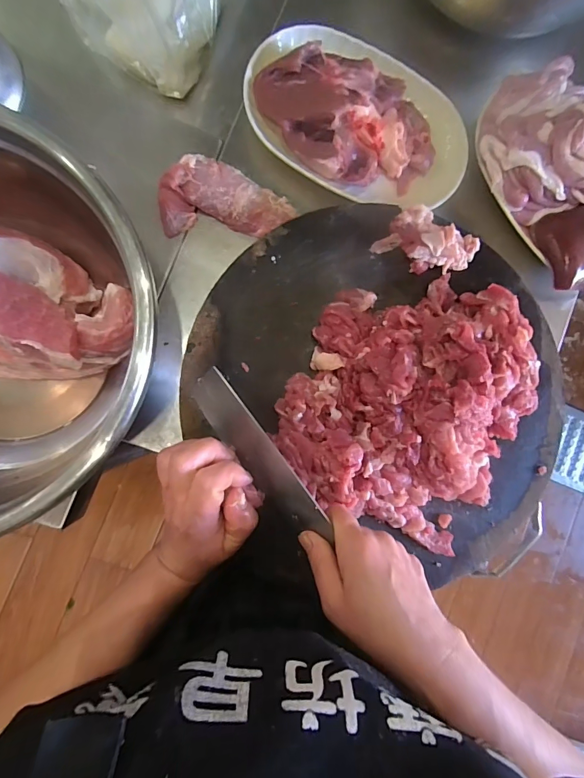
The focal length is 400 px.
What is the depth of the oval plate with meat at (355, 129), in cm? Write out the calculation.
Endpoints: (249, 61), (461, 182)
Real size ~ 23.1 cm
Size in pixels = sqrt((461 - 249)**2 + (182 - 61)**2) = 244 px
Depth = focal length * real size / size in pixels = 400 * 23.1 / 244 = 37.9 cm
